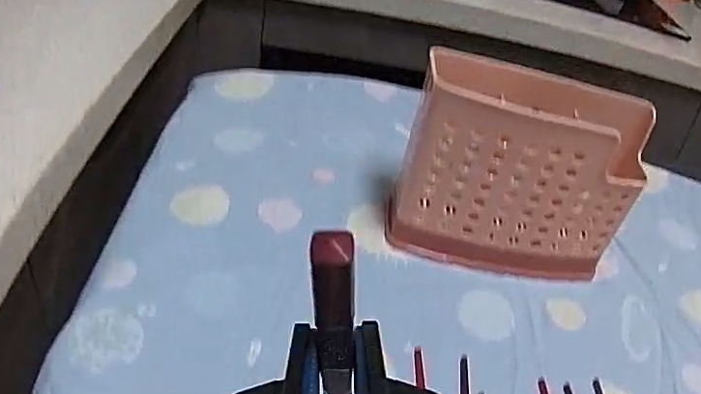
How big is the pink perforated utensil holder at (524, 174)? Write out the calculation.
True span ≈ 16.0 cm
Edge pixels: (497, 271), (548, 73)
Apparent span = √((548 − 497)² + (271 − 73)²) = 204 px
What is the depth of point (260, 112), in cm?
57.3
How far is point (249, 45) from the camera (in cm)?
84.6
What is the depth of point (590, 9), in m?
0.866
